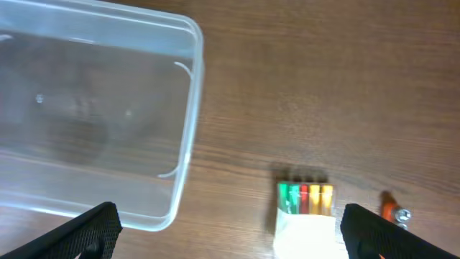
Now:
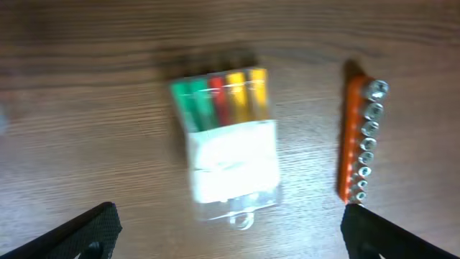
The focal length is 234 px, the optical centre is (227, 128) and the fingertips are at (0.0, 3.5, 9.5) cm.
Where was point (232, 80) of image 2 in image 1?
[312, 189]
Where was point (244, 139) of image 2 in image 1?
[314, 225]
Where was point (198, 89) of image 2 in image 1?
[294, 190]
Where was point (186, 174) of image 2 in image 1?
[270, 238]
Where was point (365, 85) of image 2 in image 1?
[395, 210]
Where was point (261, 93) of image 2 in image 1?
[328, 200]
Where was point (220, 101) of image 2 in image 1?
[304, 199]
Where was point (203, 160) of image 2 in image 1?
[286, 231]
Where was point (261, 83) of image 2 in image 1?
[329, 194]
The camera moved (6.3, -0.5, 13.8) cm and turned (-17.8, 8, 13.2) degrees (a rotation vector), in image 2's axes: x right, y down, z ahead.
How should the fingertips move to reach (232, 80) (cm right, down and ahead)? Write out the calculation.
Same point in image 1: (312, 189)
Lens distortion: small
With the camera's turn undone = (312, 189) rotated by (17.8, -8, -13.2) degrees = (278, 99)
Disparity in x = 278 - 232 = 46 px
Pixels from centre = 278 - 227 = 51 px
Depth = (focal length * move right - pixels from centre * move ahead) / disparity = (234 * 6.3 - 51 * 13.8) / 46 = (1474.2 - 703.8) / 46 = 770.4 / 46 = 16.7 cm
Right of the camera = (x - centre x) * depth / focal length = (232 - 227) * 16.7 / 234 = 0.4 cm
Down from the camera = (y - centre y) * depth / focal length = (80 - 128) * 16.7 / 234 = -3.4 cm
From the fingertips = (right, down, depth) - fingertips = (0.4, -3.4, 16.7) - (0.0, 3.5, 9.5) = (0.4, -6.9, 7.2) cm
Between the fingers? no
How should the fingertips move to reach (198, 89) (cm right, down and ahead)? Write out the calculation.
Same point in image 1: (294, 190)
Lens distortion: small
With the camera's turn undone = (294, 190) rotated by (17.8, -8, -13.2) degrees = (262, 103)
Disparity in x = 262 - 198 = 64 px
Pixels from centre = 262 - 227 = 35 px
Depth = (focal length * move right - pixels from centre * move ahead) / disparity = (234 * 6.3 - 35 * 13.8) / 64 = (1474.2 - 483) / 64 = 991.2 / 64 = 15.5 cm
Right of the camera = (x - centre x) * depth / focal length = (198 - 227) * 15.5 / 234 = -1.9 cm
Down from the camera = (y - centre y) * depth / focal length = (89 - 128) * 15.5 / 234 = -2.6 cm
From the fingertips = (right, down, depth) - fingertips = (-1.9, -2.6, 15.5) - (0.0, 3.5, 9.5) = (-1.9, -6.1, 6.0) cm
Between the fingers? no
